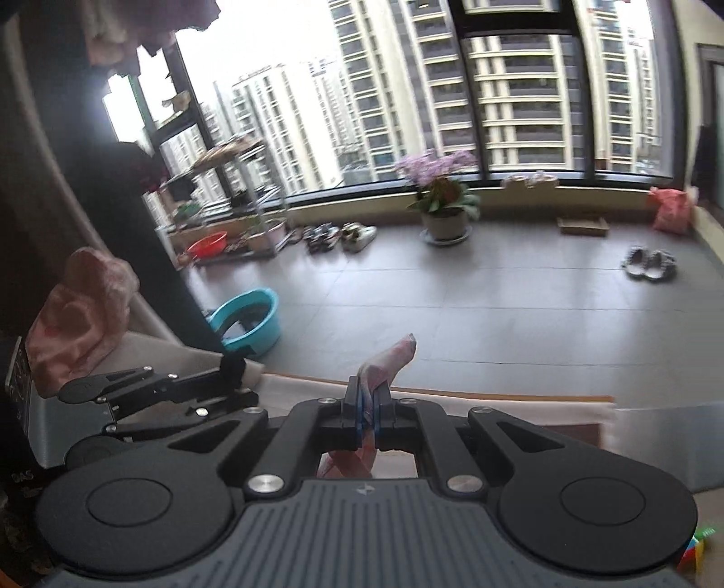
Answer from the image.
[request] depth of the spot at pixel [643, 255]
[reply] About 125 cm.
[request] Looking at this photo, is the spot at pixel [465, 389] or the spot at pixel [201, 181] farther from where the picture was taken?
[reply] The spot at pixel [201, 181].
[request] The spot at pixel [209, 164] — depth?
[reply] About 198 cm.
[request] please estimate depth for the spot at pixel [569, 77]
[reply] About 132 cm.
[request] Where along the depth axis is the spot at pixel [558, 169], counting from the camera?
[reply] About 174 cm.
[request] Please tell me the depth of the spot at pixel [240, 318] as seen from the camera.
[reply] About 168 cm.
